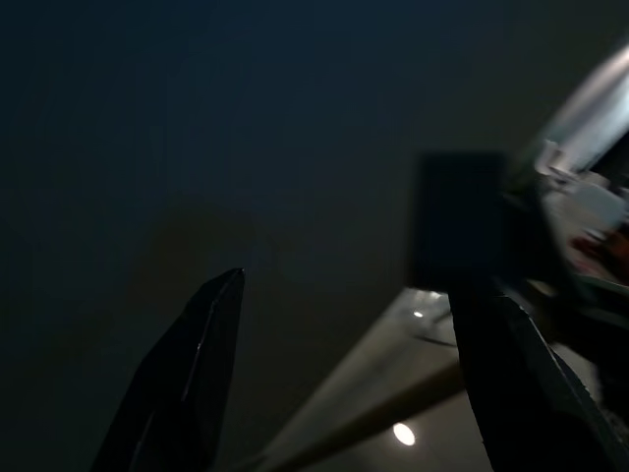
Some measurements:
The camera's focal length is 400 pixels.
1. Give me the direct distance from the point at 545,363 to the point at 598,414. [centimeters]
1.0 cm
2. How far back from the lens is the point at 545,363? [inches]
2.8 in
